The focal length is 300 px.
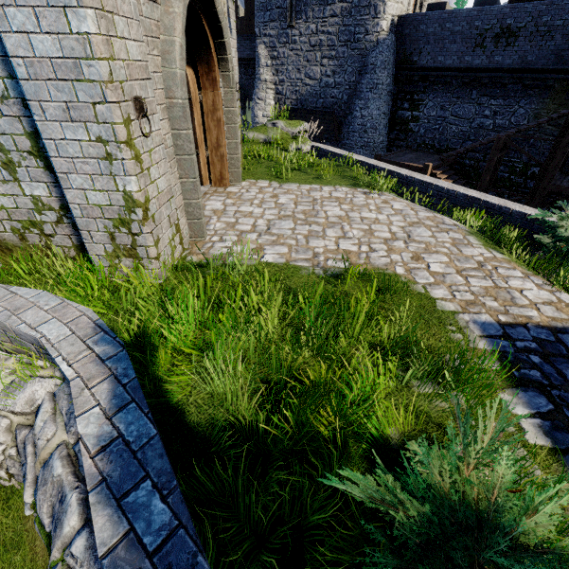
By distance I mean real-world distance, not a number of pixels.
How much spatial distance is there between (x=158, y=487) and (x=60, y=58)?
3.86 metres

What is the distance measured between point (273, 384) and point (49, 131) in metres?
3.68

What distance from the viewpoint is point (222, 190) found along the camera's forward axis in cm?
790

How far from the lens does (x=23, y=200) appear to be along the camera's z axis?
407 centimetres

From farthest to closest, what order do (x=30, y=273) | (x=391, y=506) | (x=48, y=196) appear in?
(x=30, y=273) > (x=48, y=196) > (x=391, y=506)

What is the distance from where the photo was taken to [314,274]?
4.77m

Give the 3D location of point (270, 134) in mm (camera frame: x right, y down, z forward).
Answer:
(-609, -6432, 12915)

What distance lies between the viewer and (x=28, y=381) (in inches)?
113

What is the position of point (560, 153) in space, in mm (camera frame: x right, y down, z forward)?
(12340, -5870, 13480)

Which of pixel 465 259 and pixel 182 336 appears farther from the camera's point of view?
pixel 465 259

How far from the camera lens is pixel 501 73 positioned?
16.1 metres

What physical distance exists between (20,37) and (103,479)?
3934mm

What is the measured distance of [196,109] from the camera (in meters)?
7.04

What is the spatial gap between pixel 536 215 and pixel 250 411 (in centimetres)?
622

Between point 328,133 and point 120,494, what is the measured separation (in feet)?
76.3

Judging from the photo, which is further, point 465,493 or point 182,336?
point 182,336

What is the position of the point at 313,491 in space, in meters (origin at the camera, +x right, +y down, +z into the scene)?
(0.22, 1.56, 2.31)

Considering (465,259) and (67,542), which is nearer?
(67,542)

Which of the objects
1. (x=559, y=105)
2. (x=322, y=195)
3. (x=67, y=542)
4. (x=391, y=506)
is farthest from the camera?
(x=559, y=105)

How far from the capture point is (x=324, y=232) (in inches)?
237

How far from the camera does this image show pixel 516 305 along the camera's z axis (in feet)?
13.8

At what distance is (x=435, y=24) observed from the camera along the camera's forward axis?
17.1m

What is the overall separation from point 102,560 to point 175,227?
4068 millimetres
